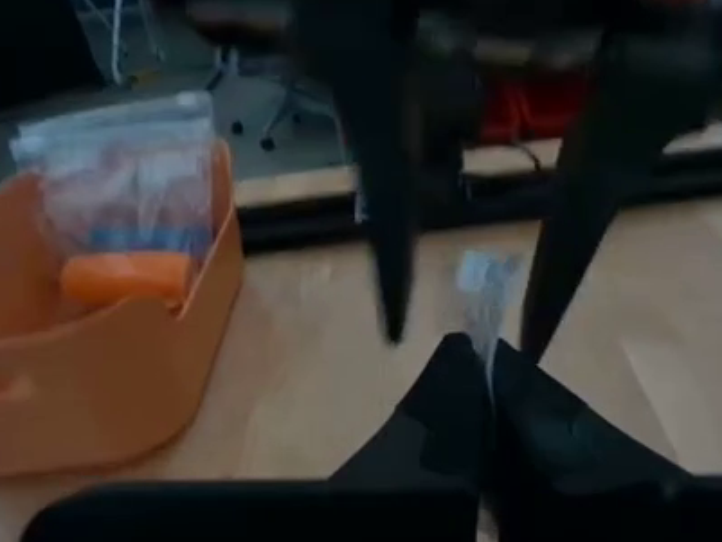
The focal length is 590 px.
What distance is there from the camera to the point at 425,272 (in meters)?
0.511

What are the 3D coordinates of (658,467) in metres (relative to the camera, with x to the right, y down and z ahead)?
(0.031, 0.021, 0.058)

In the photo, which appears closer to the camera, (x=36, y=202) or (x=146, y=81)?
(x=36, y=202)

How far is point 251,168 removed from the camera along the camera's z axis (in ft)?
9.342

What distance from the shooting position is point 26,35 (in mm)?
3875

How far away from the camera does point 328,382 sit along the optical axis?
41.8 cm

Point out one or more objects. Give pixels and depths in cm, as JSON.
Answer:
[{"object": "small orange roll", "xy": [123, 274], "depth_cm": 49.8}]

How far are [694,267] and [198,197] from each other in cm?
41.7

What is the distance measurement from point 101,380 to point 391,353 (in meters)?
0.190

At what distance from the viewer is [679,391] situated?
13.83 inches

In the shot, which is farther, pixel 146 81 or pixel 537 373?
pixel 146 81

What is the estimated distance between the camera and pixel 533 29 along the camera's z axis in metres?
0.143

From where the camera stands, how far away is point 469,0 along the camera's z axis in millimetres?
141

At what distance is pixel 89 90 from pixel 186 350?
440.6 centimetres

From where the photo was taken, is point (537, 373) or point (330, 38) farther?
point (330, 38)

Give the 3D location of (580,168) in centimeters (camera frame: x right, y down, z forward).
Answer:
(5.2, -2.4, 13.4)

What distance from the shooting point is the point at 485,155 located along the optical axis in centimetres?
65.9

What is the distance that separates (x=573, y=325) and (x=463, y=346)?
1.160 feet
